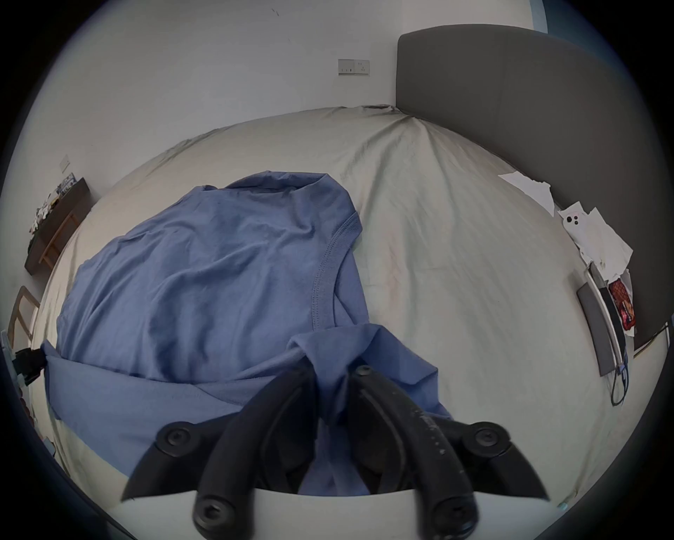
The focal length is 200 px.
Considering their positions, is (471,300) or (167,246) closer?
(471,300)

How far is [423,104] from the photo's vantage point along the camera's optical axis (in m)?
0.663

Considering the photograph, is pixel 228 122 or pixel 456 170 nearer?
pixel 456 170

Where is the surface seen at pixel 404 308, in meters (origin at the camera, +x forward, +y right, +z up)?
(0.156, 0.055, -0.031)

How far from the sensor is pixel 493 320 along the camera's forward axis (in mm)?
142

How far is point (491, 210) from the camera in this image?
24.2 centimetres

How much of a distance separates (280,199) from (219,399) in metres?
0.216

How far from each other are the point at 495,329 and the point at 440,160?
36.9cm

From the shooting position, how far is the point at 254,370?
0.116m

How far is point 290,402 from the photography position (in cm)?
6.4

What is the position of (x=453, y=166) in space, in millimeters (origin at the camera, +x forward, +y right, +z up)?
(336, 245, 218)

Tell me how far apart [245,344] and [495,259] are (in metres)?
0.266

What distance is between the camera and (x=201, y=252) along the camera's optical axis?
0.598 feet

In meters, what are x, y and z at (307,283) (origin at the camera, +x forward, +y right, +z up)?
(0.159, -0.024, -0.010)

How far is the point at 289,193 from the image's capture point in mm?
224

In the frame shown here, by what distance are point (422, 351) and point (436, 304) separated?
0.045m

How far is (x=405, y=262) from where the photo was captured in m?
0.186

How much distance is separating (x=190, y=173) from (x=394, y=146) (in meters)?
0.520

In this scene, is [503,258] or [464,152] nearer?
[503,258]

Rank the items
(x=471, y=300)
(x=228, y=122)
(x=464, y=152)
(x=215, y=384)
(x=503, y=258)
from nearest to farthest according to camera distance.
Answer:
(x=215, y=384) < (x=471, y=300) < (x=503, y=258) < (x=464, y=152) < (x=228, y=122)

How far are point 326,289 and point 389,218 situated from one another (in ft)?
0.419

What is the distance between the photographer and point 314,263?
168 millimetres

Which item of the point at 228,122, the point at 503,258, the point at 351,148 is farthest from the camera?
the point at 228,122
